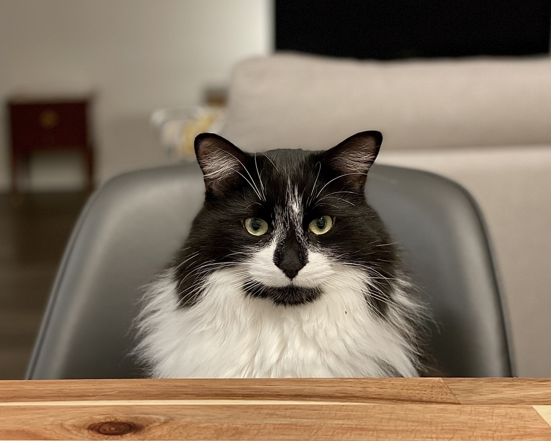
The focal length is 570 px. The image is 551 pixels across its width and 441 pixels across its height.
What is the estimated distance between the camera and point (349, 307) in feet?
1.85

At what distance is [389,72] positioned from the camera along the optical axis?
1.07m

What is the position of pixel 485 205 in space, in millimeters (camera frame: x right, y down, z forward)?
(429, -31, 1160)

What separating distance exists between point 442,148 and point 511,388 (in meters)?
0.73

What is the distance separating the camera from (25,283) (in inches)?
106

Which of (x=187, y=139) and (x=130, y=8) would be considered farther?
(x=130, y=8)

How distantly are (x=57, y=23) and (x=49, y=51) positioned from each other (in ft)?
0.79

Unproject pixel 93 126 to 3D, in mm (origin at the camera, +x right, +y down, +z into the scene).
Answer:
(-1576, -814, 4941)

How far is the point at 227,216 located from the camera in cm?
56

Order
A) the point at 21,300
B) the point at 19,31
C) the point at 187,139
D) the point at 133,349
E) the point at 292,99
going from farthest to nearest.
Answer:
the point at 19,31 → the point at 21,300 → the point at 187,139 → the point at 292,99 → the point at 133,349

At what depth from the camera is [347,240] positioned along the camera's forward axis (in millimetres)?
547

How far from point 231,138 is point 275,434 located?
0.73 metres

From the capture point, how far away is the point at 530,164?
1.13 meters

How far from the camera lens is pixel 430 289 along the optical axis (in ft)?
2.45

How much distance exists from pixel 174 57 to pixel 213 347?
460 centimetres

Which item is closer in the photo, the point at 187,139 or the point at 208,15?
the point at 187,139

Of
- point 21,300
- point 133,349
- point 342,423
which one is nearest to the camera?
point 342,423

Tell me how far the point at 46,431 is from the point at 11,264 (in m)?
2.89

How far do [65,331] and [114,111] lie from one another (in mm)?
4469

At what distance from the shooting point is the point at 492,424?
0.37 meters

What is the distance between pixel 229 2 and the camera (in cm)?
480

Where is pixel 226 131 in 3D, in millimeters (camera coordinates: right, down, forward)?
(-89, -164, 1048)

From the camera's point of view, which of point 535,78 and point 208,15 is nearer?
point 535,78
